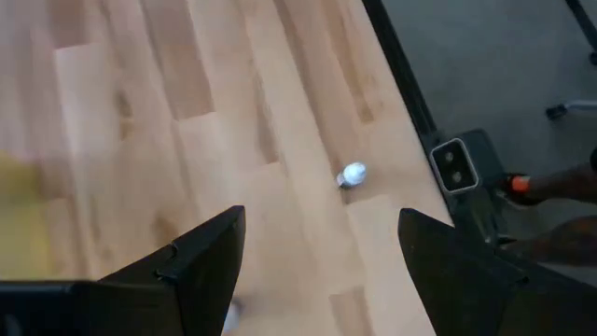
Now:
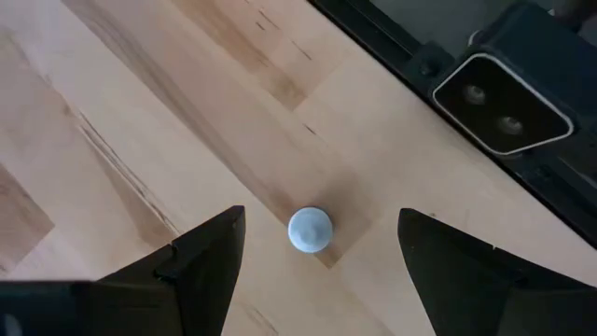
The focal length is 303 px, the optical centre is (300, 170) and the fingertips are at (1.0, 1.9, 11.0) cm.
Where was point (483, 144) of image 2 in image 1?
[442, 183]
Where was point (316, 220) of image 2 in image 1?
[360, 170]
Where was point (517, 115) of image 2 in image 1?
[461, 172]
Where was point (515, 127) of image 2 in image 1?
[459, 178]
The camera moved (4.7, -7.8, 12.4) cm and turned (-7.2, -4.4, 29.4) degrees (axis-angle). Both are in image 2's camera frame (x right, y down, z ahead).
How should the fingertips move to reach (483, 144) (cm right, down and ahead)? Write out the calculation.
Same point in image 1: (442, 183)
Lens distortion: small
Without the rotation = (442, 183) rotated by (7.2, 4.4, -29.4) degrees = (451, 64)
Parallax in y = 64 − 144 = -80 px
Pixels from centre = 64 − 170 = -106 px
Depth = (focal length × move down − pixels from centre × move ahead) / parallax = (303 × (-7.8) − (-106) × 12.4) / (-80) = (-2363.4 − (-1314.4)) / (-80) = -1049 / (-80) = 13.1 cm
Right of the camera = (x − centre x) × depth / focal length = (483 − 300) × 13.1 / 303 = 7.9 cm
Down from the camera = (y − centre y) × depth / focal length = (144 − 170) × 13.1 / 303 = -1.1 cm
Offset = (right, down, depth) − fingertips = (7.9, -1.1, 13.1) − (1.0, 1.9, 11.0) = (6.9, -3.0, 2.1) cm
Between the fingers? no
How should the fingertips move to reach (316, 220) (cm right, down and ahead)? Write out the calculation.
Same point in image 1: (360, 170)
Lens distortion: small
Without the rotation = (360, 170) rotated by (7.2, 4.4, -29.4) degrees = (367, 97)
Parallax in y = 97 − 220 = -123 px
Pixels from centre = 97 − 170 = -73 px
Depth = (focal length × move down − pixels from centre × move ahead) / parallax = (303 × (-7.8) − (-73) × 12.4) / (-123) = (-2363.4 − (-905.2)) / (-123) = -1458.2 / (-123) = 11.9 cm
Right of the camera = (x − centre x) × depth / focal length = (316 − 300) × 11.9 / 303 = 0.6 cm
Down from the camera = (y − centre y) × depth / focal length = (220 − 170) × 11.9 / 303 = 2.0 cm
Offset = (right, down, depth) − fingertips = (0.6, 2.0, 11.9) − (1.0, 1.9, 11.0) = (-0.4, 0.1, 0.9) cm
Between the fingers? maybe
